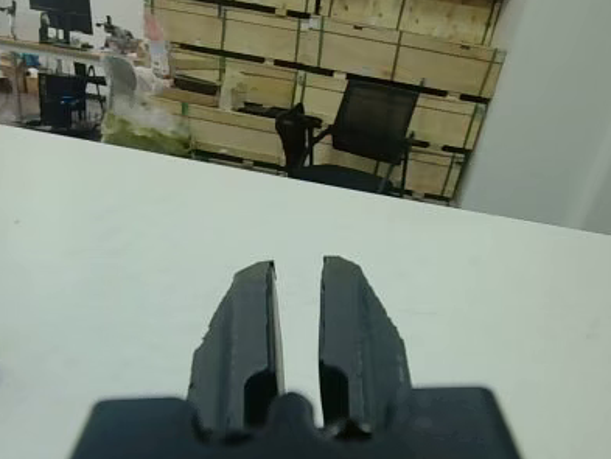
(1) At which pixel can you see an office chair, and how far away, in meters?
Solution: <358, 139>, 2.64 meters
(2) Tell me the distance from the viewpoint to the surface at <476, 279>. (in meters) Just the number.
Solution: 0.45
(3) Estimate the distance between the camera and the surface at <66, 10>. (in meters) Just the number.
Solution: 3.55
